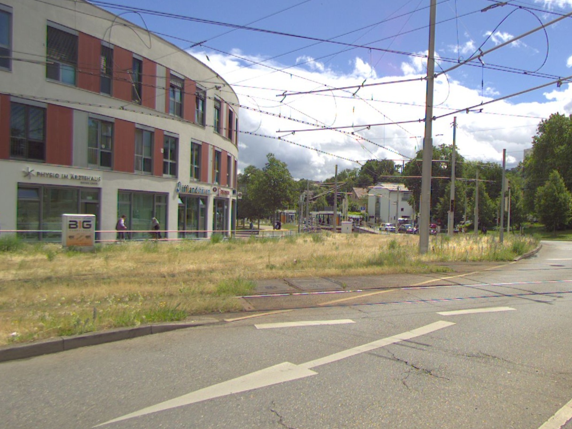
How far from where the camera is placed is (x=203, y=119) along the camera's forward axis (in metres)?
35.9

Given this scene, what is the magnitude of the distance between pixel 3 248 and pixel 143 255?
16.9 ft

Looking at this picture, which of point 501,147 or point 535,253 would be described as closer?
point 535,253

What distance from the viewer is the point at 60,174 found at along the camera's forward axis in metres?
25.0

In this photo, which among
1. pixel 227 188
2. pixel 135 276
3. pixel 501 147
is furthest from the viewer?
pixel 227 188

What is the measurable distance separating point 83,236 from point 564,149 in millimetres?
75025

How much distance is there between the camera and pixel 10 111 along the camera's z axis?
2322 cm

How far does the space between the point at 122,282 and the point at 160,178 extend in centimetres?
2171

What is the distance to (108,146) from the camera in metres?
27.5

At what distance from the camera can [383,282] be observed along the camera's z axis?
10338 millimetres

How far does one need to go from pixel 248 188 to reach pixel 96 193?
854 inches

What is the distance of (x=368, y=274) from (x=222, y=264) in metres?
4.65

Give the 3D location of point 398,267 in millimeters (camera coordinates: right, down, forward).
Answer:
(3239, 1456, 12954)

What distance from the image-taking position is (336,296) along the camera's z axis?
349 inches

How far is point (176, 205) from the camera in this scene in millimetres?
32651

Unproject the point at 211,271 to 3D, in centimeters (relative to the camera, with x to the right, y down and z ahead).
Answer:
(-187, 140, 1202)

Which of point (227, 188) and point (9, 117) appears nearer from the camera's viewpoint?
point (9, 117)

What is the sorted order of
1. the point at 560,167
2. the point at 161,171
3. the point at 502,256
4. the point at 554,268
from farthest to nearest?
the point at 560,167
the point at 161,171
the point at 502,256
the point at 554,268

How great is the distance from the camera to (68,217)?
18486 mm

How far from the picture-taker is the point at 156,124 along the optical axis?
3052cm

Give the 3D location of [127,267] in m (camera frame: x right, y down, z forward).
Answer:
(-4.51, 1.45, 13.69)

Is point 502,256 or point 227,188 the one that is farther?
point 227,188

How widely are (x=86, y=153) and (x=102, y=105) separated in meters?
2.77
